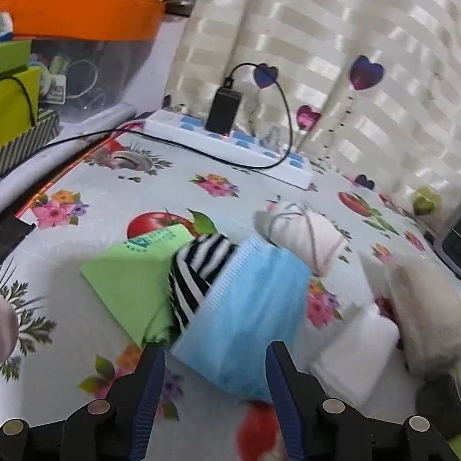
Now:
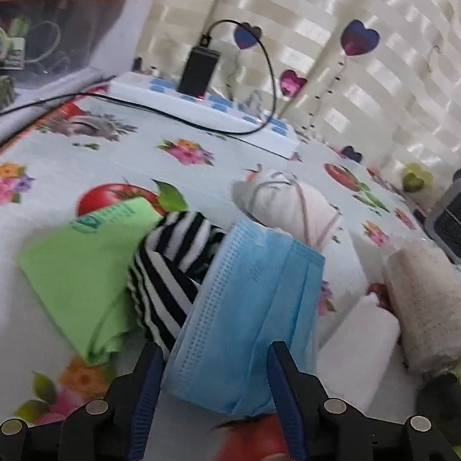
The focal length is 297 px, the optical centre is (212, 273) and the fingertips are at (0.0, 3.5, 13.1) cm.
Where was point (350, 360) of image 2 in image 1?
[351, 360]
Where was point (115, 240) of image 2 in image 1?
[160, 257]
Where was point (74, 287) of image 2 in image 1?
[129, 291]
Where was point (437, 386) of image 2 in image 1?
[435, 384]
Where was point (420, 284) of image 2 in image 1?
[417, 295]
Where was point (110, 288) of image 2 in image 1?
[159, 292]
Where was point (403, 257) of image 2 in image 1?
[402, 271]
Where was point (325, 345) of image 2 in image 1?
[329, 347]
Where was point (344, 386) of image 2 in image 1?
[345, 383]
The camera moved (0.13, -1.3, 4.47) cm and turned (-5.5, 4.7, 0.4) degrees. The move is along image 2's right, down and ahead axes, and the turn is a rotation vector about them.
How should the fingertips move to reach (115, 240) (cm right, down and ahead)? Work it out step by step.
Same point in image 1: (160, 257)
Lens distortion: too large to triangulate
Depth ≈ 16.4 cm
Right of the camera ≈ -5.6 cm
Down from the camera ≈ -1.9 cm
Offset = (right, down, depth) − fingertips = (-5.6, -1.9, 16.4) − (0.0, 3.5, 13.1) = (-5.6, -5.4, 3.3) cm
Between the fingers? no
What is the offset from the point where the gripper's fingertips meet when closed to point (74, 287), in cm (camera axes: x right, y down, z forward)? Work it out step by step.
Same point in image 1: (129, 291)
Lens distortion: too large to triangulate
Depth ≈ 14.2 cm
Right of the camera ≈ -7.2 cm
Down from the camera ≈ 0.7 cm
Offset = (right, down, depth) − fingertips = (-7.2, 0.7, 14.2) − (0.0, 3.5, 13.1) = (-7.2, -2.8, 1.1) cm
Between the fingers? no
